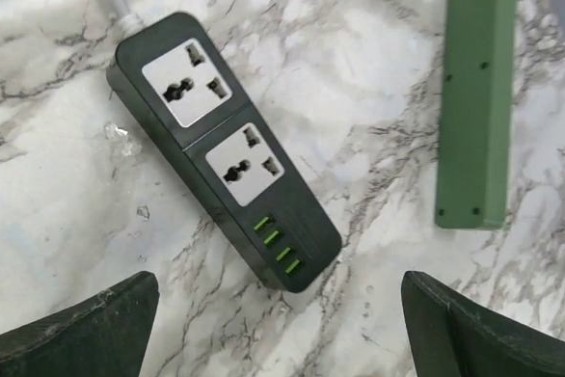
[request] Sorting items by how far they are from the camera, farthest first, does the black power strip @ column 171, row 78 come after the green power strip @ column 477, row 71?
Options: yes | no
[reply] yes
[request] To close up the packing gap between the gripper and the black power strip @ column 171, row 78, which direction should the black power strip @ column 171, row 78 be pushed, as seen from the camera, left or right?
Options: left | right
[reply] right
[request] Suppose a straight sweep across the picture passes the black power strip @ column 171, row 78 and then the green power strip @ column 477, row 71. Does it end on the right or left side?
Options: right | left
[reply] right
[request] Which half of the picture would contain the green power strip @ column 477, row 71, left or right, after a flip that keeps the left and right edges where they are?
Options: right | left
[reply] right
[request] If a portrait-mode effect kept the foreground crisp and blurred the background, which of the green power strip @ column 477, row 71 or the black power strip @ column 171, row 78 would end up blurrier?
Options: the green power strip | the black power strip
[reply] the green power strip
